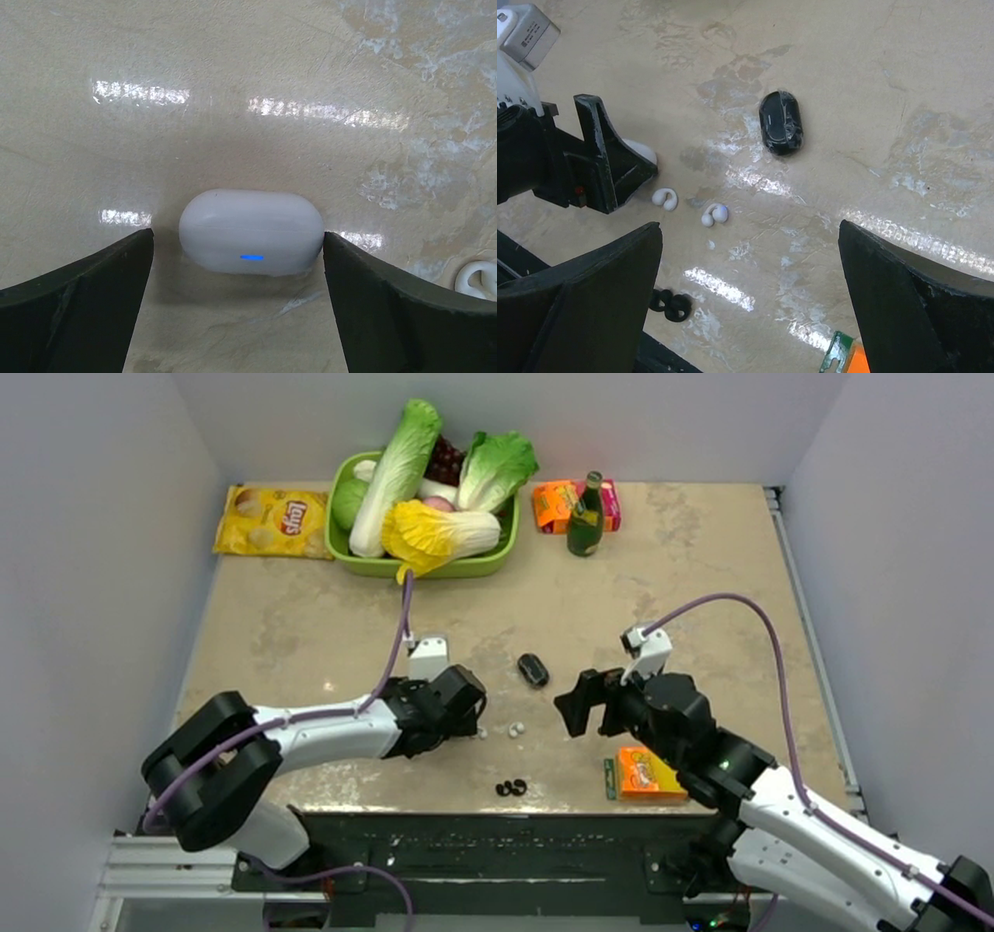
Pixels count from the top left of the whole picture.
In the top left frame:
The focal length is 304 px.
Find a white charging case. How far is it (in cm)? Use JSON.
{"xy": [250, 231], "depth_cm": 13.2}
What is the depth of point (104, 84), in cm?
14.3
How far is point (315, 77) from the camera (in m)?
0.146
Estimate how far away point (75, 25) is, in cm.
13.9
